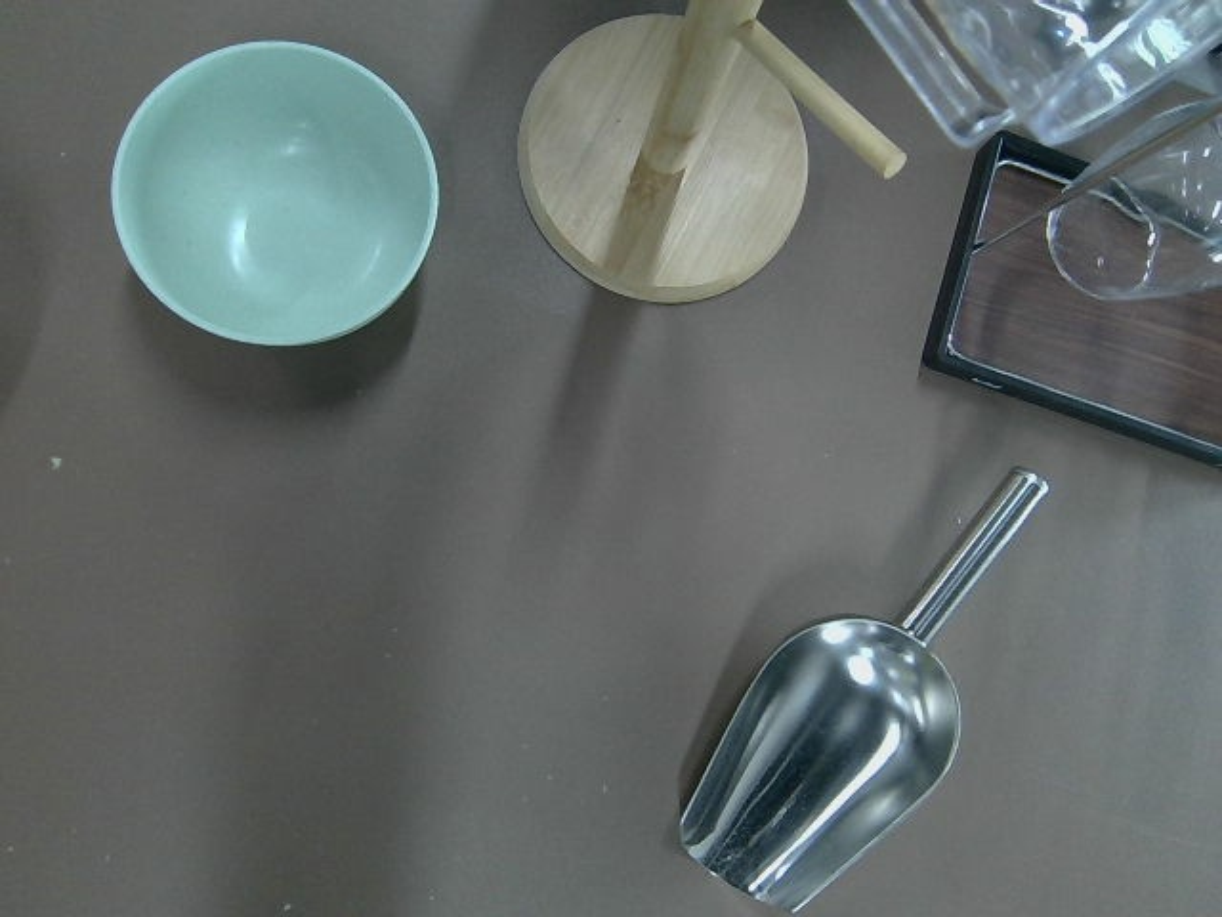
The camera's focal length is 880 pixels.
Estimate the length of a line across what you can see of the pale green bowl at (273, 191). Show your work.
Physical span ≈ 13.3 cm
Opposite edges: (113, 173), (436, 214)
Apparent span = sqrt((436 - 113)^2 + (214 - 173)^2) = 326 px
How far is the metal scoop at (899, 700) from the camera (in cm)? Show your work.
Physical span ≈ 8.8 cm
Opposite edges: (821, 622), (955, 755)
Apparent span = sqrt((955 - 821)^2 + (755 - 622)^2) = 189 px
Distance = focal length * physical span / apparent span = 880 * 8.8 / 189 = 41.0 cm
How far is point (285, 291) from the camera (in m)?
0.421
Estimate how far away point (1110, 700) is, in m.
0.456
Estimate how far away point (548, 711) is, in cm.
42.2
